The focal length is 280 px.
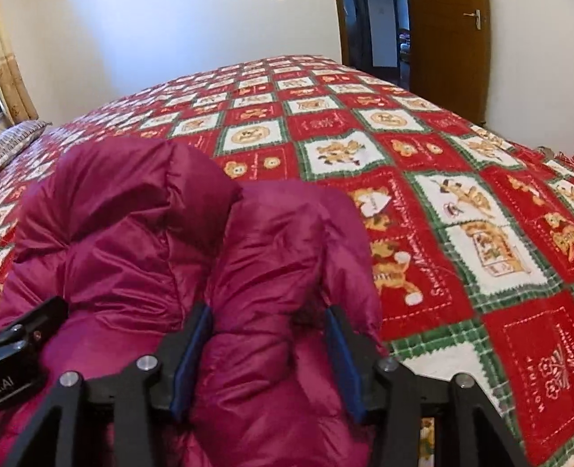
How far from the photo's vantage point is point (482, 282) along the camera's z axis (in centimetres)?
13.7

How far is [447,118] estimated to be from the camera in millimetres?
356

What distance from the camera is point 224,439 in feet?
0.20

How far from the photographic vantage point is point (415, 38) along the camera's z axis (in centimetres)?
186.8

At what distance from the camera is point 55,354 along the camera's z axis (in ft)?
0.25

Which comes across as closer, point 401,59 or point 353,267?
point 353,267

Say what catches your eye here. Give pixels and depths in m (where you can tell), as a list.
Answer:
- brown door (447,27)
- jacket (139,214): 0.120 m

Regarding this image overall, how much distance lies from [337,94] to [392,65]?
409.6 cm

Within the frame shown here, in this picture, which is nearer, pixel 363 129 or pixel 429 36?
pixel 363 129

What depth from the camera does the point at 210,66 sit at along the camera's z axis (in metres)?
1.78

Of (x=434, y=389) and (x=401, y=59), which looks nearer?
(x=434, y=389)

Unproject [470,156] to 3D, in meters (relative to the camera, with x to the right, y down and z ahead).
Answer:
(0.212, -0.089, 0.254)

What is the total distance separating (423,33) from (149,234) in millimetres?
2736

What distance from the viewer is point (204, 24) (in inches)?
60.88

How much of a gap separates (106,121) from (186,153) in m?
0.79

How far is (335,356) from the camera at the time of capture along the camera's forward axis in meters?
0.09

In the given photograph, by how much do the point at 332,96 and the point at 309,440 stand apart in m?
0.50

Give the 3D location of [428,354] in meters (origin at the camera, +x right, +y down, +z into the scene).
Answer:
(0.072, 0.059, 0.114)
